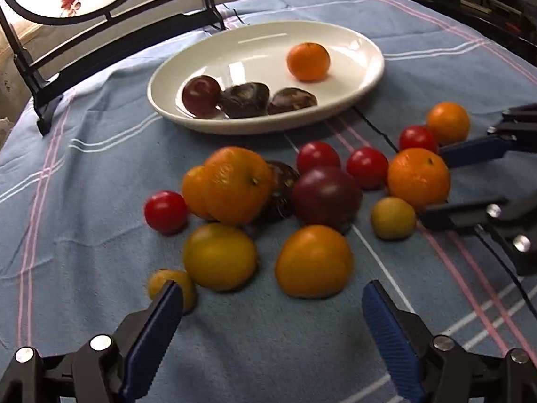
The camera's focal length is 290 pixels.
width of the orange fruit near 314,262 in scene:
3.9 centimetres
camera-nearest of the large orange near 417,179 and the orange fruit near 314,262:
the orange fruit
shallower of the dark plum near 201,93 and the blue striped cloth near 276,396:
the blue striped cloth
